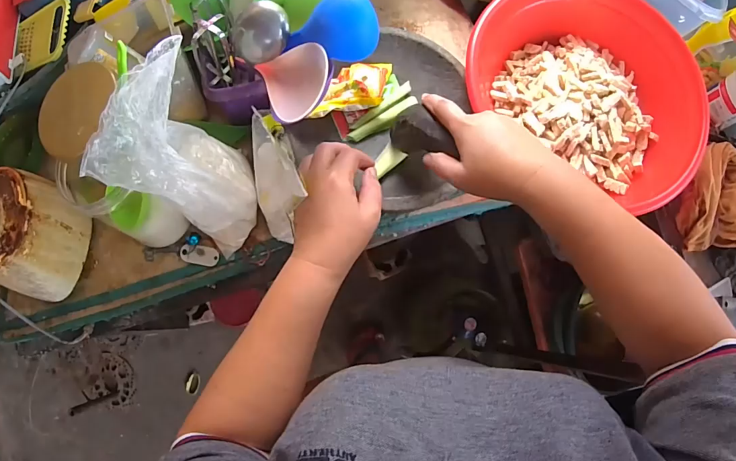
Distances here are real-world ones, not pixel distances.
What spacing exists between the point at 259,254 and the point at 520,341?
968 millimetres

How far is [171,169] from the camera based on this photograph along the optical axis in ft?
1.033

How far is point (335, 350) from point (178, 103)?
1.042 meters

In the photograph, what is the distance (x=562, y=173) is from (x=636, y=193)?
25.2 cm

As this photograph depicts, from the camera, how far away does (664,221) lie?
0.504 m

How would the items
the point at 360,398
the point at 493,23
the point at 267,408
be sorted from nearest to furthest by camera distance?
the point at 360,398
the point at 267,408
the point at 493,23

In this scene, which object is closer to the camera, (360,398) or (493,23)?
(360,398)

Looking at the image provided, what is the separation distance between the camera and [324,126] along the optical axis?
47.3 cm

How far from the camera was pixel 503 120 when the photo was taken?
32.9 cm

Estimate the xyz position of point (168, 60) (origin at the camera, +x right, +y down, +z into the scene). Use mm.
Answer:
(-152, -128, 268)

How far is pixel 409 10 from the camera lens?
0.564 metres

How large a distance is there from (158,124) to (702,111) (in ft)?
2.026

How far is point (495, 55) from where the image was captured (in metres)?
0.507

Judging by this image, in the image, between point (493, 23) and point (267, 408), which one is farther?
point (493, 23)

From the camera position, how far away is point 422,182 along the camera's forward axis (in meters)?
0.450

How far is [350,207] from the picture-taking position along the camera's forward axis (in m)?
0.352

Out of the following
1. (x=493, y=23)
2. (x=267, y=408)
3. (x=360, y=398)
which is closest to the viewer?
(x=360, y=398)

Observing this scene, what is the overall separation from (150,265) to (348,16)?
36.4 cm

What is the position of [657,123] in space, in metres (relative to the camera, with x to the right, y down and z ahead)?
(0.416, -0.155, 0.476)

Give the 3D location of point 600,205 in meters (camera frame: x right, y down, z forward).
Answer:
(0.172, -0.018, 0.272)

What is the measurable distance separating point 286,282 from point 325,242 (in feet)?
0.161

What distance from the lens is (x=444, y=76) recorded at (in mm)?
485
